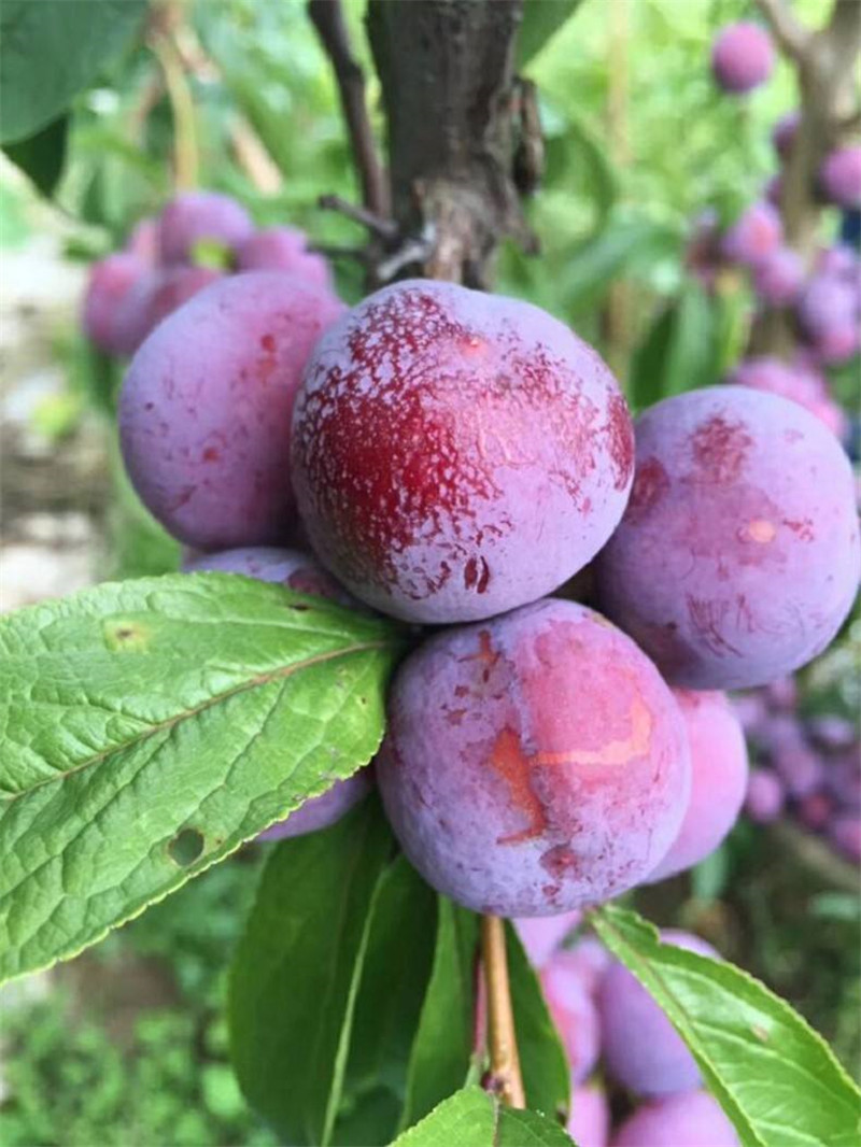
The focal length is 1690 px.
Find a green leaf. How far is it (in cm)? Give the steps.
Pixel: (445, 1015)
Opposite edges: (426, 1114), (463, 909)
Span in the image = sqrt((463 - 426)**2 + (1114 - 909)**2) = 208 px
True span ~ 3.2 cm
Depth = focal length * true span / span in the image = 1690 * 3.2 / 208 = 26.0 cm
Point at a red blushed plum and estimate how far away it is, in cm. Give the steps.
Pixel: (456, 453)
Opposite edges: (309, 364), (605, 540)
Span in the image = sqrt((605 - 309)**2 + (540 - 364)**2) = 344 px
True span ~ 4.5 cm
Depth = focal length * true span / span in the image = 1690 * 4.5 / 344 = 22.1 cm
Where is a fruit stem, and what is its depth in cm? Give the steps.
Pixel: (499, 1017)
Opposite edges: (488, 916), (511, 1106)
Span in the image = sqrt((511 - 488)**2 + (1106 - 916)**2) = 191 px
True span ~ 2.8 cm
Depth = focal length * true span / span in the image = 1690 * 2.8 / 191 = 24.8 cm
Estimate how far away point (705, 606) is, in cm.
23.6
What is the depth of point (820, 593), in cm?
23.7
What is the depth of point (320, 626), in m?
0.231
